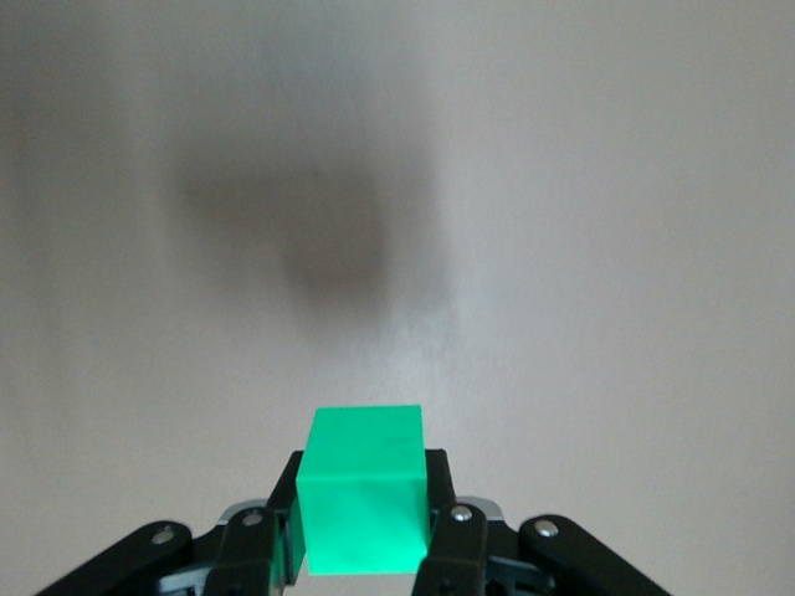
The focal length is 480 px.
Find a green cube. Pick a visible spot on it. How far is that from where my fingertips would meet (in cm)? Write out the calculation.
Where the fingertips would meet: pixel (368, 474), depth ≈ 16.4 cm
Green cube: pixel (363, 474), depth ≈ 12.6 cm
Forward = object depth − fingertip depth = 12.6 − 16.4 = -3.8 cm
Right of the fingertips ≈ 0.1 cm
Down from the fingertips ≈ -1.4 cm
Distance = √(forward² + right² + down²) = √((-3.8)² + 0.1² + (-1.4)²) = 4.1 cm
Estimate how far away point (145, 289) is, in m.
0.25
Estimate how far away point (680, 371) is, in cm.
27.8
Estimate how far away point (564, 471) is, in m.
0.28
